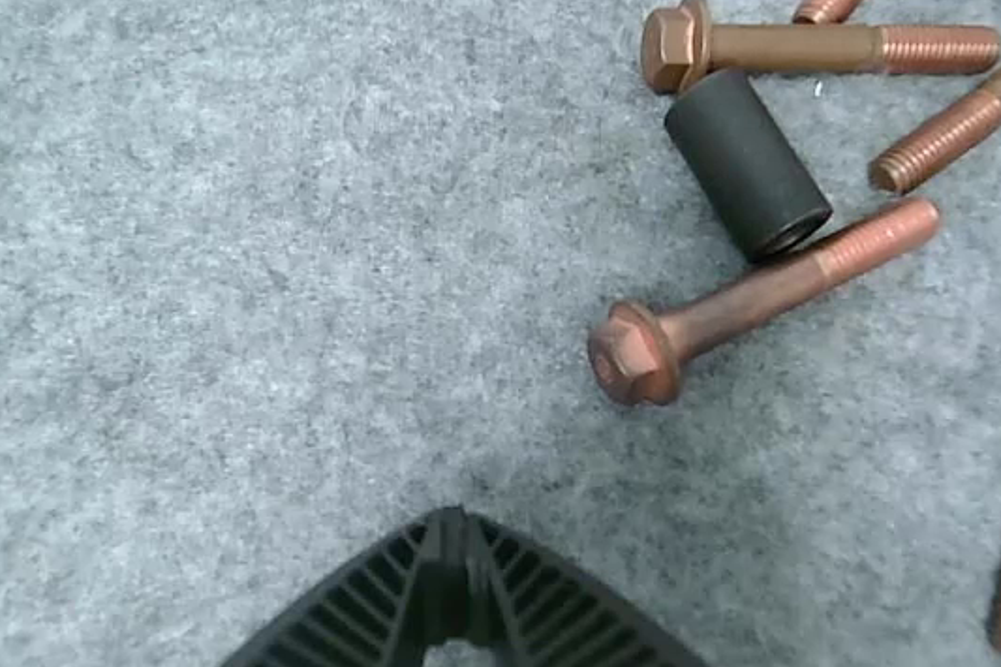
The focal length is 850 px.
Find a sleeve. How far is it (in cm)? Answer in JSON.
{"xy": [750, 158], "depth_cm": 15.9}
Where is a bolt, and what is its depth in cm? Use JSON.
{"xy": [765, 288], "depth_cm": 15.8}
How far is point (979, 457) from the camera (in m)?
0.16
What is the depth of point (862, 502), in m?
0.16
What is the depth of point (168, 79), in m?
0.18
